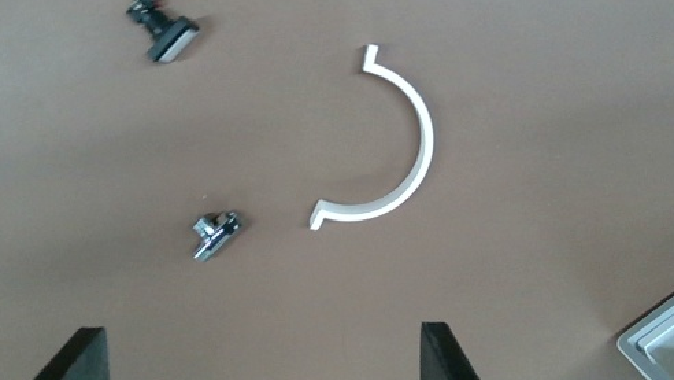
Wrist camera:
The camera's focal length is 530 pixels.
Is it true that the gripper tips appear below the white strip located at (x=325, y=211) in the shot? Yes.
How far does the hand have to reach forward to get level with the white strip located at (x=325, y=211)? About 0.369 metres.
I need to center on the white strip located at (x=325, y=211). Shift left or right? Right.
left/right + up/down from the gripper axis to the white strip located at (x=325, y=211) 0.035 metres right and 0.046 metres down.
